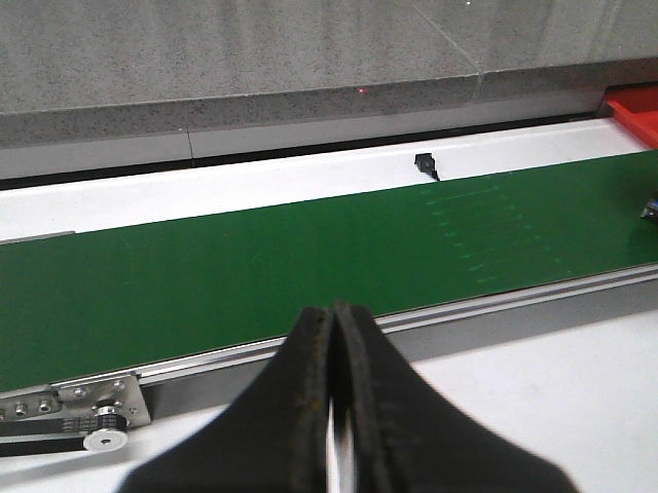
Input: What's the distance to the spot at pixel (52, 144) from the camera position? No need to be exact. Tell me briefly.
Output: Looks like 23 inches.
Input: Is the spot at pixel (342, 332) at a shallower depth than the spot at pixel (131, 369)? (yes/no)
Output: Yes.
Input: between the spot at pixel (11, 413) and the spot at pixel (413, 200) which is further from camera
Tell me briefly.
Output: the spot at pixel (413, 200)
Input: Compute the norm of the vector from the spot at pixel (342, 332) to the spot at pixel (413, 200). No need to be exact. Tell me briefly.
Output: About 15 inches.
